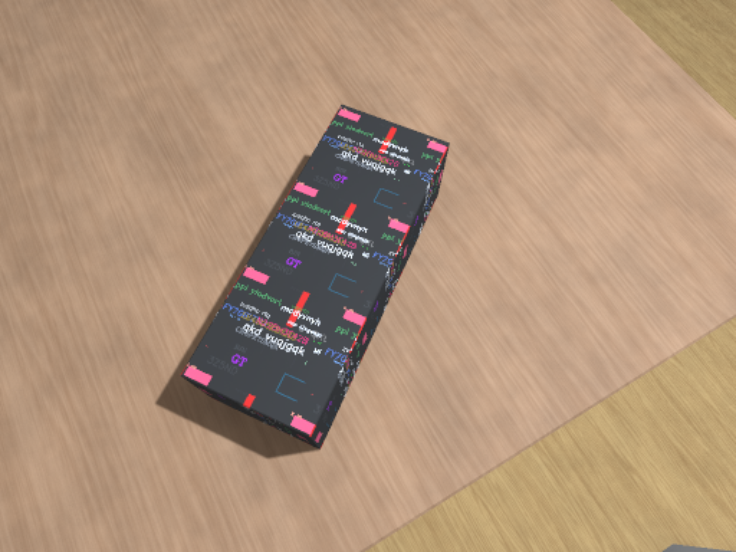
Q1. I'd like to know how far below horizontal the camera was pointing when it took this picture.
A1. around 66 deg

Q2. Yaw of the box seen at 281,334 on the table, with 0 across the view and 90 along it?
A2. around 66 deg

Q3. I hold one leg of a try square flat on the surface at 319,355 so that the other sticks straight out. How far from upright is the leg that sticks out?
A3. around 0 deg

